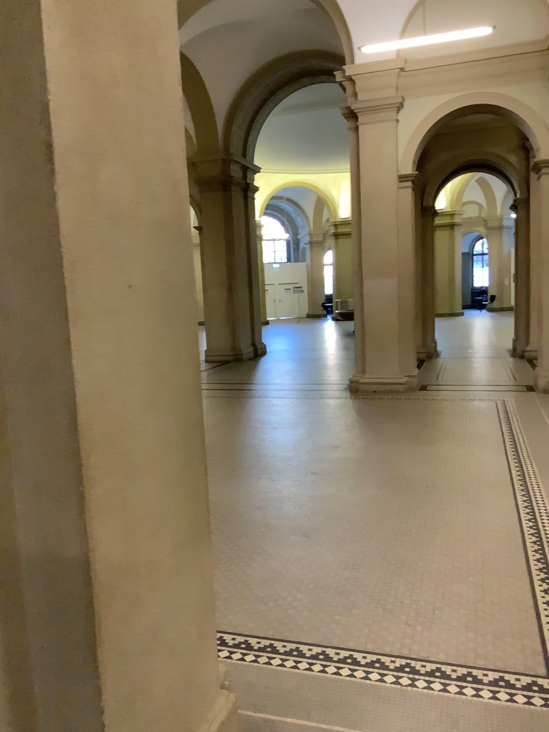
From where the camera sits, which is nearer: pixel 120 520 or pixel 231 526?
pixel 120 520

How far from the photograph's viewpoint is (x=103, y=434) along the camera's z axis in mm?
1464

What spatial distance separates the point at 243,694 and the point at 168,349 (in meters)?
1.55

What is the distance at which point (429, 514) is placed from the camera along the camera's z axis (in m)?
4.18

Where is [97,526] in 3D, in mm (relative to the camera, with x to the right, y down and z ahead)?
(-411, 393, 1420)

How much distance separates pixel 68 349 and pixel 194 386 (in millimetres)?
631

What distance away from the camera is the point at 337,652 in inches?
106

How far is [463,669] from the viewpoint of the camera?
252 centimetres

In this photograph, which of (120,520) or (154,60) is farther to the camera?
(154,60)

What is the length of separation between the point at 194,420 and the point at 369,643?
1507mm

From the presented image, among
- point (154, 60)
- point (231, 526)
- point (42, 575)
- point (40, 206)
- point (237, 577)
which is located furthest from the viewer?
point (231, 526)

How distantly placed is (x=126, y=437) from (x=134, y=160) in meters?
0.72

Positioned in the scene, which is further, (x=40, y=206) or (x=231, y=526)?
(x=231, y=526)

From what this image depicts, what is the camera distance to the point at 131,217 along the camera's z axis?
5.17ft

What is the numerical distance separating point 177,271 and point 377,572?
237 centimetres

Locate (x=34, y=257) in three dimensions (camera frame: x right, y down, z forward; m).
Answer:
(-0.53, -0.22, 1.34)

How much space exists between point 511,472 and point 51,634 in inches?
167

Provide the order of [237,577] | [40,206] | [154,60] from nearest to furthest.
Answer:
[40,206] → [154,60] → [237,577]

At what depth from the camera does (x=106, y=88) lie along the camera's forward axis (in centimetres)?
147

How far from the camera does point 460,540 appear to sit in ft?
12.3

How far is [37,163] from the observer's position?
4.31ft

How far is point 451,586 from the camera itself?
3.19m

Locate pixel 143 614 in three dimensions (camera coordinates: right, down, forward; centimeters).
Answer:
(-34, 68, 160)
